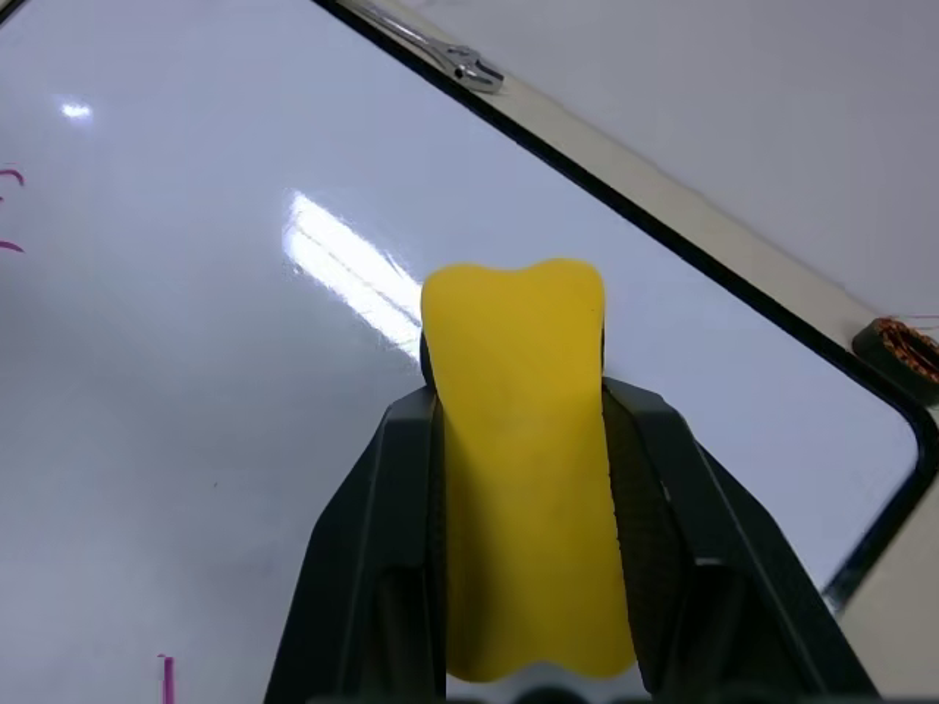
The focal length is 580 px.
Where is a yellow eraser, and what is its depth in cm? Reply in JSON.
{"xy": [520, 468], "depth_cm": 8.8}
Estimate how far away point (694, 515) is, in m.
0.065
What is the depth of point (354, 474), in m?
0.073
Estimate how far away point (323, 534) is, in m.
0.066
